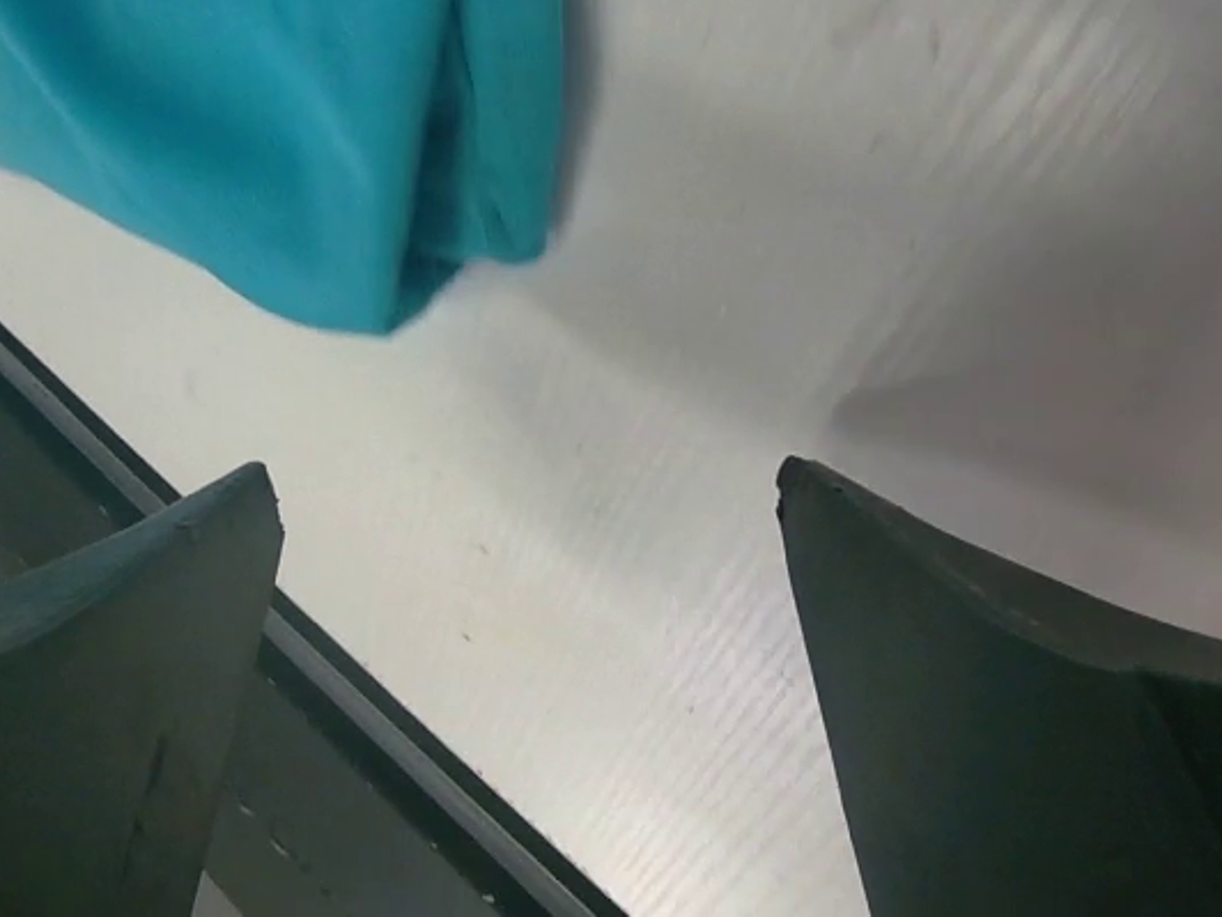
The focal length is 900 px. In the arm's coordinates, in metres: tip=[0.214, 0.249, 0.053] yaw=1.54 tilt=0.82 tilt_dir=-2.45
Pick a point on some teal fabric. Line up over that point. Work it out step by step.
Teal fabric: pixel (258, 33)
Spot straight below the gripper: (649, 416)
Gap right in the picture ≈ -0.071 m
Gap up in the picture ≈ 0.074 m
Picture right, in the arm's axes = (cos(yaw), sin(yaw)) = (cos(1.54), sin(1.54)) = (0.031, 1.000)
Picture up, in the arm's axes = (-sin(yaw), cos(yaw)) = (-1.000, 0.031)
Move = gap right · picture right + gap up · picture up = -0.071 · (0.031, 1.000) + 0.074 · (-1.000, 0.031) = (-0.076, -0.069) m
Target = tip + move = (0.214, 0.249) + (-0.076, -0.069) = (0.138, 0.180) m
Distance to move = √((-0.076)² + (-0.069)²) = 0.103 m
Lined up before the move (within 0.02 m)? 0.103 ≥ 0.02, so no
